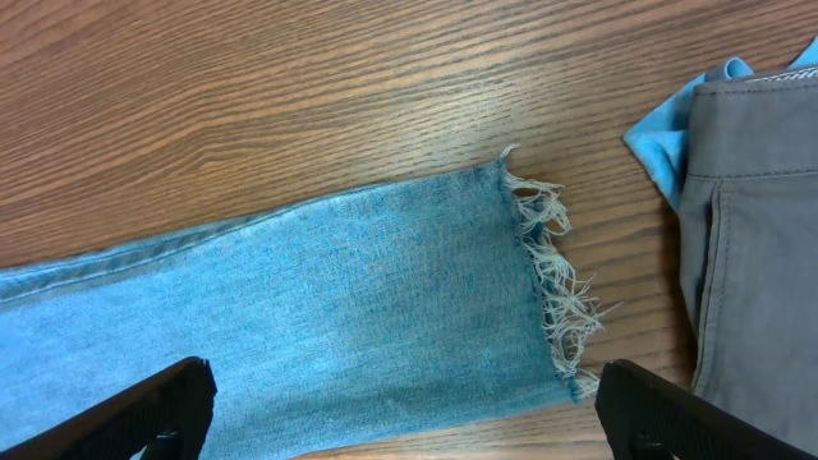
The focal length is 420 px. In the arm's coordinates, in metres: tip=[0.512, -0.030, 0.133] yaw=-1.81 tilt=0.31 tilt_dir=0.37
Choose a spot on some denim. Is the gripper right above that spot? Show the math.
Denim: at (353, 299)
Spot straight below the gripper: (451, 249)
Error right in the image: about -0.057 m
Error up in the image: about -0.033 m
Image right, in the arm's axes = (cos(yaw), sin(yaw)) = (cos(-1.81), sin(-1.81)) = (-0.237, -0.972)
Image up, in the arm's axes = (-sin(yaw), cos(yaw)) = (0.972, -0.237)
Move = error right * image right + error up * image up = -0.057 * (-0.237, -0.972) + (-0.033) * (0.972, -0.237) = (-0.019, 0.063) m
Target = tip + move = (0.512, -0.030) + (-0.019, 0.063) = (0.493, 0.033) m
Length of the move = sqrt((-0.019)^2 + 0.063^2) = 0.066 m
Lined up (within 0.02 m)? 0.066 >= 0.02, so no
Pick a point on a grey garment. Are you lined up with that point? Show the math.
Grey garment: at (748, 212)
Spot straight below the gripper: (451, 249)
Error right in the image: about 0.121 m
Error up in the image: about 0.028 m
Image right, in the arm's axes = (cos(yaw), sin(yaw)) = (cos(-1.81), sin(-1.81)) = (-0.237, -0.972)
Image up, in the arm's axes = (-sin(yaw), cos(yaw)) = (0.972, -0.237)
Move = error right * image right + error up * image up = 0.121 * (-0.237, -0.972) + 0.028 * (0.972, -0.237) = (-0.001, -0.124) m
Target = tip + move = (0.512, -0.030) + (-0.001, -0.124) = (0.511, -0.154) m
Length of the move = sqrt((-0.001)^2 + (-0.124)^2) = 0.124 m
Lined up (within 0.02 m)? 0.124 >= 0.02, so no
